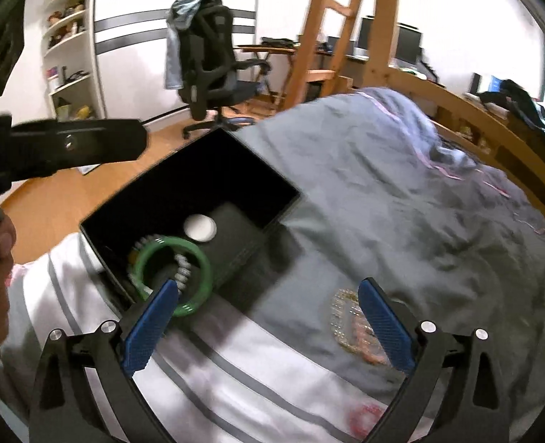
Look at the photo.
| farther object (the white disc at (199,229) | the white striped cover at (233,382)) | white disc |
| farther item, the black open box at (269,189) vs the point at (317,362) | black open box at (269,189) |
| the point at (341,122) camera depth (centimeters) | 36.0 |
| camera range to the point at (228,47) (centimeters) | 94.8 |
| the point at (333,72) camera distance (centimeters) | 67.6 |
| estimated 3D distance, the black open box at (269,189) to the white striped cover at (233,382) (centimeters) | 18.6 |
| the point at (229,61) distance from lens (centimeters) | 101.8 |
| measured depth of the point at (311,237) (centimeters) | 24.5 |
